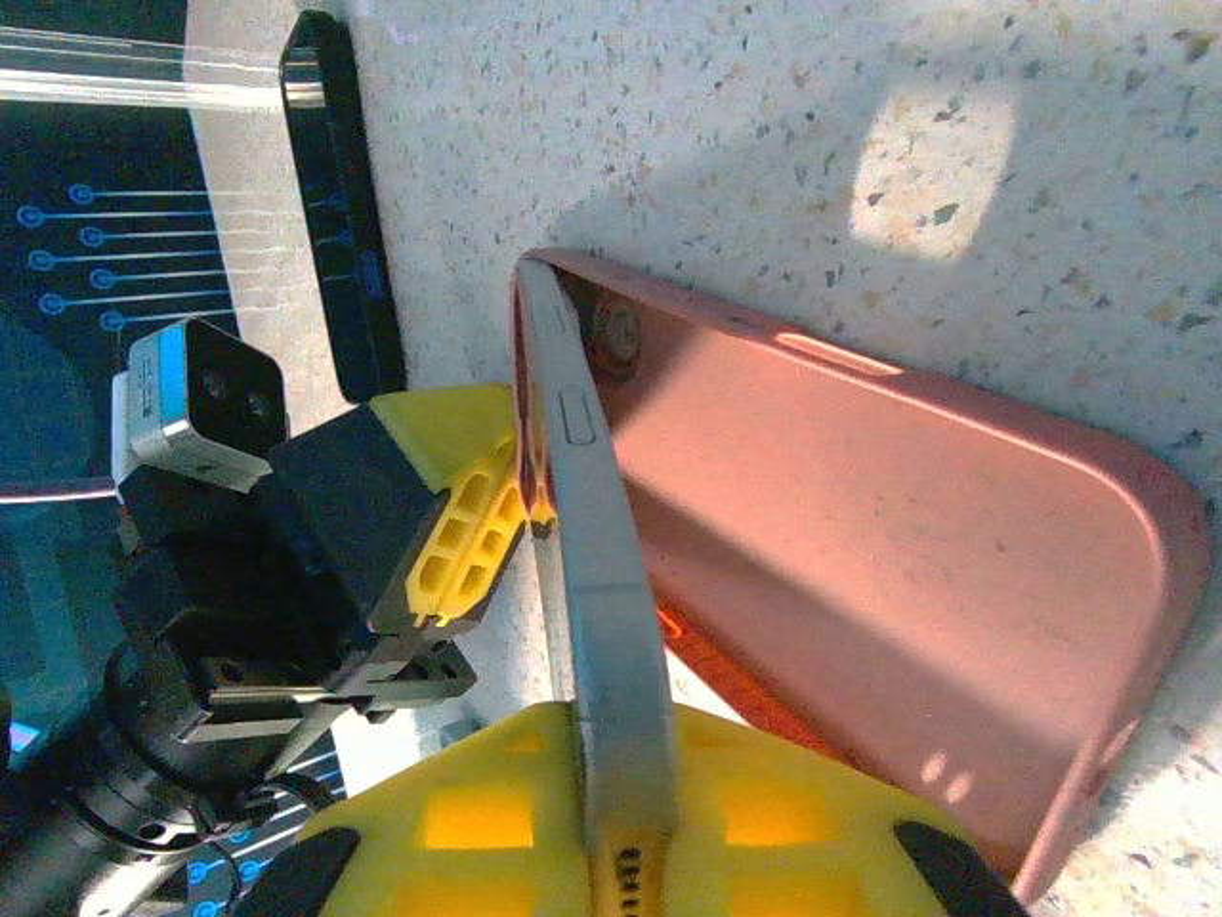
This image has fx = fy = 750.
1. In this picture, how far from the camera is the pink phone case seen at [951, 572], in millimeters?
Depth: 105 mm.
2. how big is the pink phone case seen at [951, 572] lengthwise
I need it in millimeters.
Estimated 136 mm.
